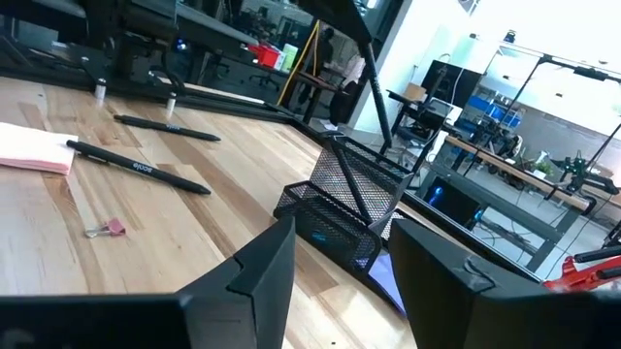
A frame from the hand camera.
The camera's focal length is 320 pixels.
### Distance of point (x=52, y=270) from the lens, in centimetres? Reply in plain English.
From the viewpoint of this photo, point (x=52, y=270) is 19.3 cm away.

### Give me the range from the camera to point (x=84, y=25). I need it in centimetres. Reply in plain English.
Measured from the camera, point (x=84, y=25) is 69.7 cm away.

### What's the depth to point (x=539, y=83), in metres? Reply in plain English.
Measured from the camera, point (x=539, y=83) is 3.860 m away.

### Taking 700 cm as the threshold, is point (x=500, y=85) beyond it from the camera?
No

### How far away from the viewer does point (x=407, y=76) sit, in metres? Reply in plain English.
In camera coordinates, point (x=407, y=76) has a depth of 4.925 m.

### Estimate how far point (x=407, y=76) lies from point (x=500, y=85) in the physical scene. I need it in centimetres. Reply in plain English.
The estimated distance from point (x=407, y=76) to point (x=500, y=85) is 132.1 cm.

